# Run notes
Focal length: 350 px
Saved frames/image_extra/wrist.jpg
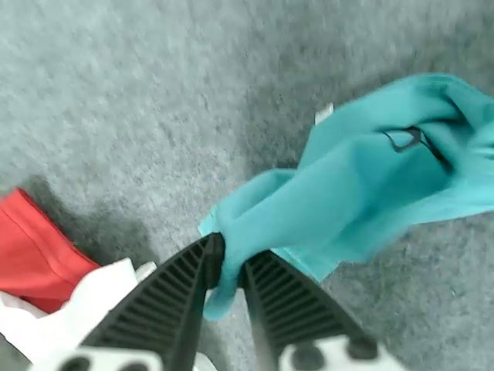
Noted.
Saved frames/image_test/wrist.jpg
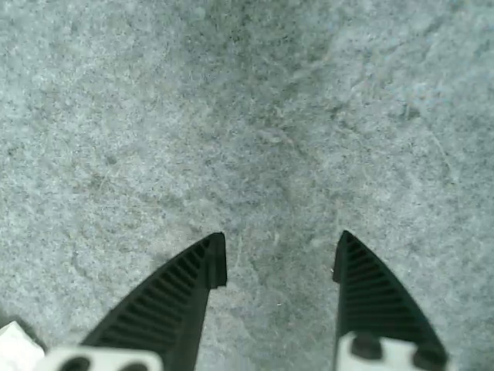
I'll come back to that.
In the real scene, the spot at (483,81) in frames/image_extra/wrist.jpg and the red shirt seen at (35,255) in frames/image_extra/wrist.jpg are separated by 0.32 m, point to point.
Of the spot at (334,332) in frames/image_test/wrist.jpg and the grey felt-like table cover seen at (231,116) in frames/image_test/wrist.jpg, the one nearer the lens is the grey felt-like table cover seen at (231,116) in frames/image_test/wrist.jpg.
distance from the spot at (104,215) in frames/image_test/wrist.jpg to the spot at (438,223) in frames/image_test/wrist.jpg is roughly 0.20 m
